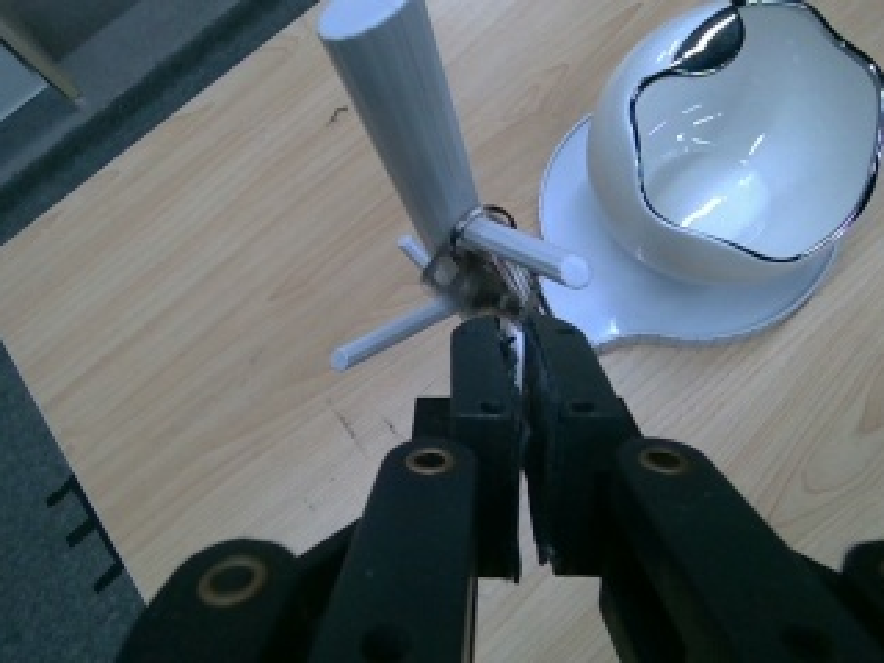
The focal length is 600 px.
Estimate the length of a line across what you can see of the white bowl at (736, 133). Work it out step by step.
Actual size ≈ 13.4 cm
Edges: (589, 142), (882, 142)
Size in pixels = 882 − 589 = 293 px
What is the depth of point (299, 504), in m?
0.338
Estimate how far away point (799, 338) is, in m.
0.325
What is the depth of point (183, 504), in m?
0.349
